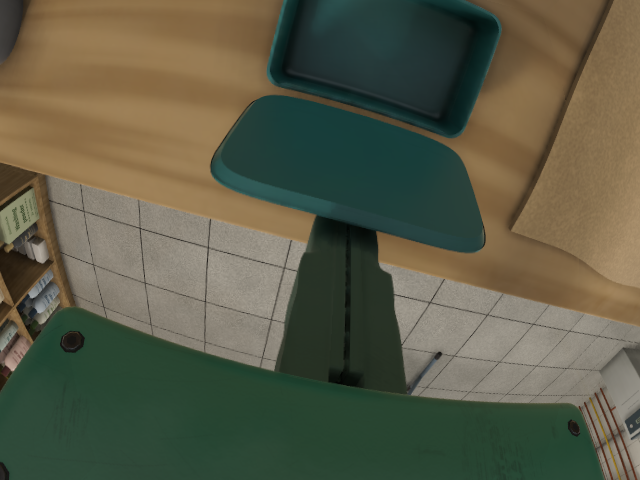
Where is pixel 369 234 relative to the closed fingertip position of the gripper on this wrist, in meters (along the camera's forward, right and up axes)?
(-0.033, 0.008, -0.010)

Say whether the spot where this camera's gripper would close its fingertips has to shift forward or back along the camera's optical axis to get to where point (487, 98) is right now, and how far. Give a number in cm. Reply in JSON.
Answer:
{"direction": "forward", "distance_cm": 2.0}

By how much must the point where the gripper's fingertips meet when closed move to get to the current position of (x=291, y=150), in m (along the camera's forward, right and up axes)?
(-0.035, -0.019, 0.019)

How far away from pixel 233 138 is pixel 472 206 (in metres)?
0.091

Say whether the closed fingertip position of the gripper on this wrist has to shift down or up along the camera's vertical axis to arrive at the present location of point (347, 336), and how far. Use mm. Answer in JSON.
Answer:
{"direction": "down", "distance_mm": 35}

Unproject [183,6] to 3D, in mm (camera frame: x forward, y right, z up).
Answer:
(146, -79, 135)

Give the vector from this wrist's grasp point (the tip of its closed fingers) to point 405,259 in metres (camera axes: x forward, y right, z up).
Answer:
(0.087, 0.052, -0.026)

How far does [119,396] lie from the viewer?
0.117 ft

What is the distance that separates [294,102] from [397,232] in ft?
0.248

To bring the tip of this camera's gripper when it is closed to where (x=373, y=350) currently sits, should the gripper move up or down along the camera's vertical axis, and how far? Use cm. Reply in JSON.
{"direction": "down", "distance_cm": 3.7}

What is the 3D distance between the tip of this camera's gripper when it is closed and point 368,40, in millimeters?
97

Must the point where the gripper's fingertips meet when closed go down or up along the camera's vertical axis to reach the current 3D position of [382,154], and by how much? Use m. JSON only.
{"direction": "up", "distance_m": 0.021}

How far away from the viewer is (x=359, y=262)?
99mm

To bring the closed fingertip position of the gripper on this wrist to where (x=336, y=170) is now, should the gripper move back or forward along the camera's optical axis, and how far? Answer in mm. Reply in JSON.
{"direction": "back", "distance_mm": 37}

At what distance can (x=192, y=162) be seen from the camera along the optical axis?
20.2cm

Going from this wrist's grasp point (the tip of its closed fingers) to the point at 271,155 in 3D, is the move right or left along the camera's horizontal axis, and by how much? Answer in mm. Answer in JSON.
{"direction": "left", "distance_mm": 25}

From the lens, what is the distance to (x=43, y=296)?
132.8cm

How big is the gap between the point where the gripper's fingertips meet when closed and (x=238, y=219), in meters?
0.102

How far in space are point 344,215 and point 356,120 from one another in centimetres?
5.9

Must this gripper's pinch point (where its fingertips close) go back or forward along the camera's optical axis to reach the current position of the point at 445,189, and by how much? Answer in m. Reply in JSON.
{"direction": "back", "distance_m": 0.027}
